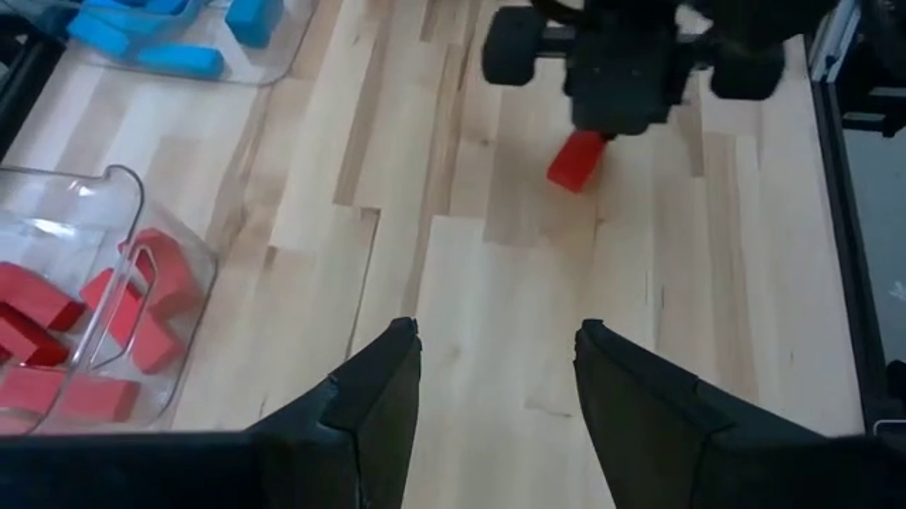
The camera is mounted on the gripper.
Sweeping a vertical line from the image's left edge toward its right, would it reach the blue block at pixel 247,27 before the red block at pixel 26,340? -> No
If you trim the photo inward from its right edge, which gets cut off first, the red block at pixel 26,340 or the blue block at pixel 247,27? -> The blue block
